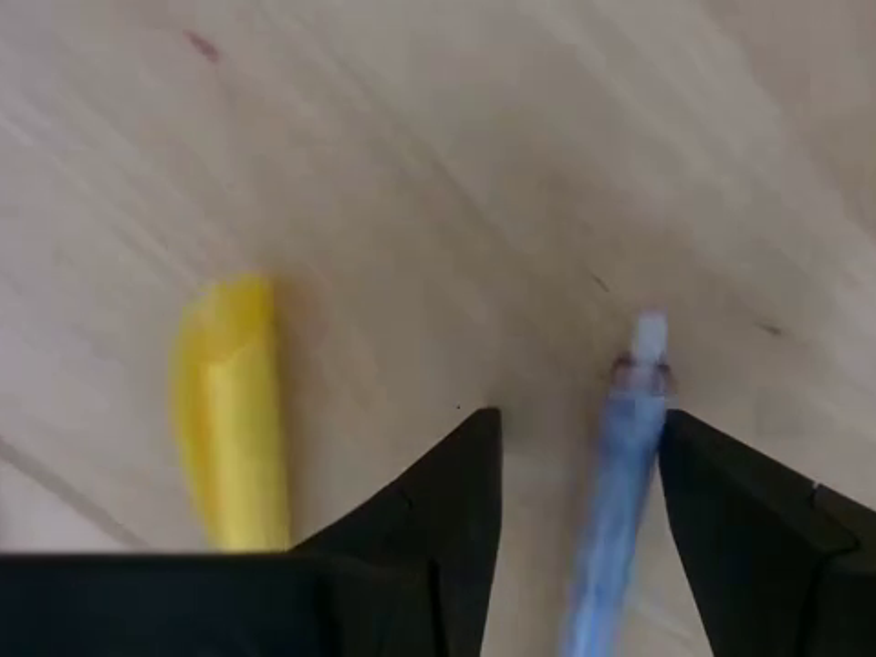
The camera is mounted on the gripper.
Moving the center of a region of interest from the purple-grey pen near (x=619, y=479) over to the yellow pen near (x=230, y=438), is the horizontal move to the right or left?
left
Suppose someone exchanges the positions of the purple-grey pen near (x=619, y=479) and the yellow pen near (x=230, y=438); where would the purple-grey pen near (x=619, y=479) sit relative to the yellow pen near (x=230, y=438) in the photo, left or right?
left
